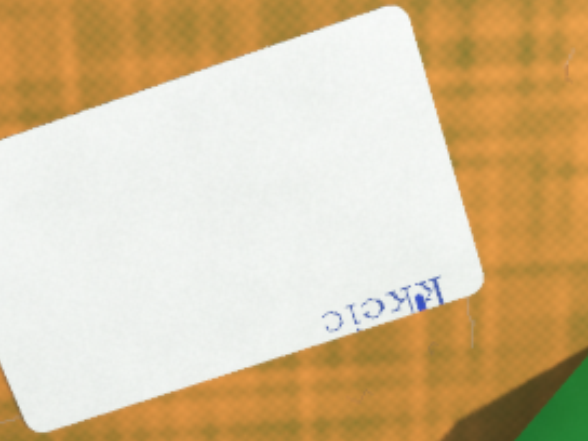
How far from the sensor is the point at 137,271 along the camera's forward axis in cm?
24.2

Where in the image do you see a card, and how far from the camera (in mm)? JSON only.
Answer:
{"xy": [210, 221], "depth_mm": 240}

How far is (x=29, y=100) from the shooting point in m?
0.231

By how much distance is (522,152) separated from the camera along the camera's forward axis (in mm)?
243

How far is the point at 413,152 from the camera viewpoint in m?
0.240

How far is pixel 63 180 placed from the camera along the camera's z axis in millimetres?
235

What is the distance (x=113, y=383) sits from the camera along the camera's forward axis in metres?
0.248

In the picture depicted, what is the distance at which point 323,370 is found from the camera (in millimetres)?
252

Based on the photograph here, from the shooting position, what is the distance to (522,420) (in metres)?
0.260
